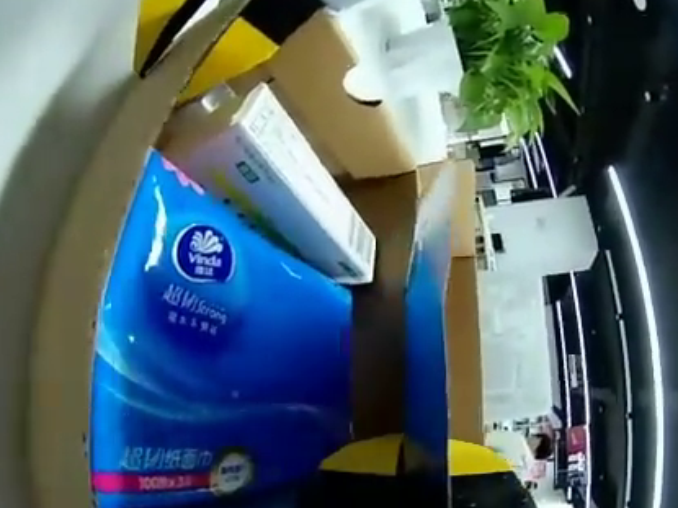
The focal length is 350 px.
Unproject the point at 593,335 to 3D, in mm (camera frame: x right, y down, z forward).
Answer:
(3672, 1151, 3917)

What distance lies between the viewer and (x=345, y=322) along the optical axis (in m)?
0.170

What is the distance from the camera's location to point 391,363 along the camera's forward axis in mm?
172

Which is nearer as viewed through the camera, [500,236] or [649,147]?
[649,147]

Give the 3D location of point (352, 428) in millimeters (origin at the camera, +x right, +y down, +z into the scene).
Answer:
(4, 87, 157)

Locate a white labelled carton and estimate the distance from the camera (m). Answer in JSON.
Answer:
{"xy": [285, 178], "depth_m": 0.134}

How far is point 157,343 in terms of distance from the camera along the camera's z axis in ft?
0.253

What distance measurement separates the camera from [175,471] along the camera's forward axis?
0.071m

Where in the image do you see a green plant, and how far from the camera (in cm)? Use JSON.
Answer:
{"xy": [507, 31], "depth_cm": 44.3}

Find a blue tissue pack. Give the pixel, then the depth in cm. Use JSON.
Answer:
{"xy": [205, 374], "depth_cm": 8.8}

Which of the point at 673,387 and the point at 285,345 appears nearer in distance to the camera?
the point at 285,345

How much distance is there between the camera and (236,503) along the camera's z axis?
8.6 centimetres

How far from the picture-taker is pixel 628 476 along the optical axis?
2543 mm

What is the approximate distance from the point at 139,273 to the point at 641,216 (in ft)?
13.916

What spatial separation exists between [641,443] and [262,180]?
15.959 ft

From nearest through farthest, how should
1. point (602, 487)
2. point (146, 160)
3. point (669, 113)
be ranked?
point (146, 160)
point (669, 113)
point (602, 487)

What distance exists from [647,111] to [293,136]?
12.795 feet

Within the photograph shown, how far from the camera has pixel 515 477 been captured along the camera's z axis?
6.4 centimetres

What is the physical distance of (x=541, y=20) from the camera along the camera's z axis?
41.1cm

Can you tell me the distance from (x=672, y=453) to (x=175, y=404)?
4175 mm
